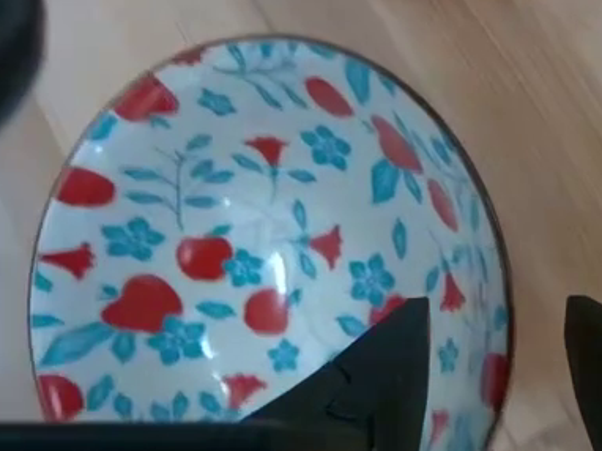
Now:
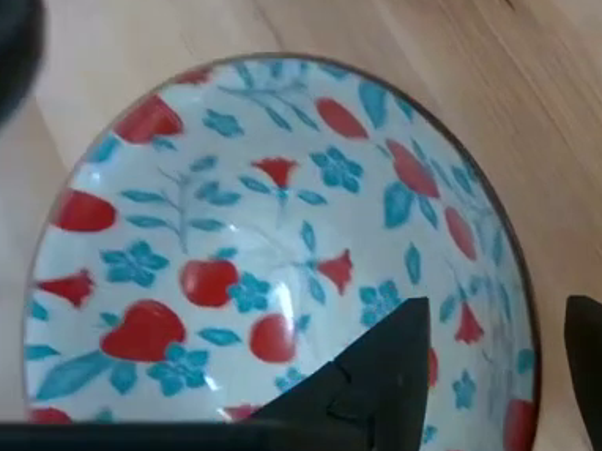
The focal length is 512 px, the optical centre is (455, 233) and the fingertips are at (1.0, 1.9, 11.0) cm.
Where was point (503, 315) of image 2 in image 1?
[481, 279]
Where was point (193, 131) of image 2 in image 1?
[187, 110]
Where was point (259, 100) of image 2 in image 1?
[250, 79]
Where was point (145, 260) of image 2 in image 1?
[143, 236]
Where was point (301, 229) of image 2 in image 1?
[293, 206]
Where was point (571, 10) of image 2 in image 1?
out of view
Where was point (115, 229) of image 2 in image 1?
[115, 205]
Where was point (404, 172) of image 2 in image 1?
[388, 148]
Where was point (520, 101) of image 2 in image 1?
[500, 81]
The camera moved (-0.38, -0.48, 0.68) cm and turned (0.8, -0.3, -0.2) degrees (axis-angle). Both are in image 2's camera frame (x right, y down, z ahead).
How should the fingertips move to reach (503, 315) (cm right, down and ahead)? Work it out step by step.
In image 1: (481, 279)
Lens distortion: small
With the camera's turn undone = (481, 279) rotated by (-0.8, 0.3, 0.2) degrees = (484, 286)
Parallax in y = 286 - 315 = -29 px
Pixels from centre = 286 - 233 = 53 px
Depth = (focal length × move down - pixels from centre × move ahead) / parallax = (512 × (-0.48) - 53 × 0.68) / (-29) = (-245.76 - 36.04) / (-29) = -281.8 / (-29) = 9.7 cm
Right of the camera = (x - centre x) × depth / focal length = (503 - 455) × 9.7 / 512 = 0.9 cm
Down from the camera = (y - centre y) × depth / focal length = (315 - 233) × 9.7 / 512 = 1.6 cm
From the fingertips = (right, down, depth) - fingertips = (0.9, 1.6, 9.7) - (1.0, 1.9, 11.0) = (-0.1, -0.3, -1.3) cm
Between the fingers? yes
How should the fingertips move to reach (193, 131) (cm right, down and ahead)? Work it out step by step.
In image 1: (187, 110)
Lens distortion: small
With the camera's turn undone = (187, 110) rotated by (-0.8, 0.3, 0.2) degrees = (192, 117)
Parallax in y = 117 - 131 = -14 px
Pixels from centre = 117 - 233 = -116 px
Depth = (focal length × move down - pixels from centre × move ahead) / parallax = (512 × (-0.48) - (-116) × 0.68) / (-14) = (-245.76 - (-78.88)) / (-14) = -166.88 / (-14) = 11.9 cm
Right of the camera = (x - centre x) × depth / focal length = (193 - 455) × 11.9 / 512 = -6.1 cm
Down from the camera = (y - centre y) × depth / focal length = (131 - 233) × 11.9 / 512 = -2.4 cm
From the fingertips = (right, down, depth) - fingertips = (-6.1, -2.4, 11.9) - (1.0, 1.9, 11.0) = (-7.1, -4.3, 0.9) cm
Between the fingers? no
